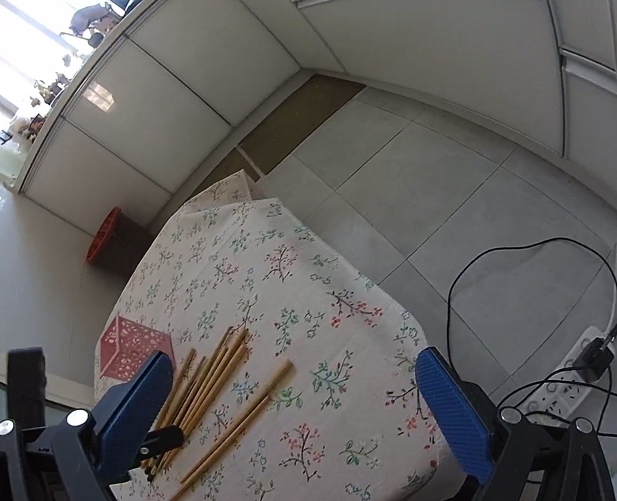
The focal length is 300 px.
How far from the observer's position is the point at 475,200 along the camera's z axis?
0.53 m

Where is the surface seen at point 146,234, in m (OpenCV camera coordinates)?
(-0.659, -0.072, 1.111)

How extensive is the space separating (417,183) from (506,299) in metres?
0.33

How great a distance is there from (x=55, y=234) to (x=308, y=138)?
43.24 inches

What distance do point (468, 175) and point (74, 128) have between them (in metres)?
1.33

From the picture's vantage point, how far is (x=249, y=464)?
0.817 ft

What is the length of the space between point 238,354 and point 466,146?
2.076 ft

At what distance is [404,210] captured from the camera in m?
0.62

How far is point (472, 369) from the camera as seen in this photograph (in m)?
0.40

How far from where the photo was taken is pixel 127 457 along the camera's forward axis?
6.1cm

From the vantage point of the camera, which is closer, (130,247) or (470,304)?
(470,304)

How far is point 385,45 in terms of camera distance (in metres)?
0.57

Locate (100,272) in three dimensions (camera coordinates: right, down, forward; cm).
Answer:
(-87.2, 7.8, 104.8)

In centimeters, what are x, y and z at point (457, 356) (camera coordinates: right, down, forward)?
(24.3, 16.6, 42.3)

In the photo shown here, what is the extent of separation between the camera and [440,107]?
668 mm

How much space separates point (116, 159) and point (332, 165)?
885mm

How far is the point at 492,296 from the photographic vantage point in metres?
0.43

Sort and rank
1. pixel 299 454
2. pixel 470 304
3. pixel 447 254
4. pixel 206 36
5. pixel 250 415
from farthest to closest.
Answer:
pixel 206 36
pixel 447 254
pixel 470 304
pixel 250 415
pixel 299 454

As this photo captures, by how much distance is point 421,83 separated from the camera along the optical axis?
1.980 ft

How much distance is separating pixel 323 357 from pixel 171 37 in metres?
1.20

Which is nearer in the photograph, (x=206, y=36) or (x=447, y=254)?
(x=447, y=254)

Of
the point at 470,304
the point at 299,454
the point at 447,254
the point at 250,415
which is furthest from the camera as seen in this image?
the point at 447,254

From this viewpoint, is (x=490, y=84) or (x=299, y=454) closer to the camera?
(x=299, y=454)
